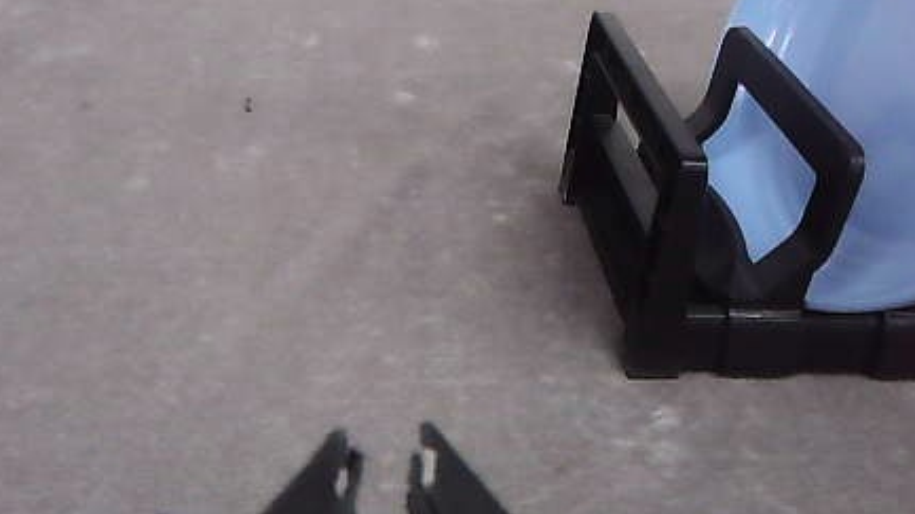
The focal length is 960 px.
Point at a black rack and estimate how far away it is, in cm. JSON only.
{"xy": [702, 309], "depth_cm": 30.9}
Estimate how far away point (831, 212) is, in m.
0.292
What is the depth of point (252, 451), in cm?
27.7
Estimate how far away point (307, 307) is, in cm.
33.4
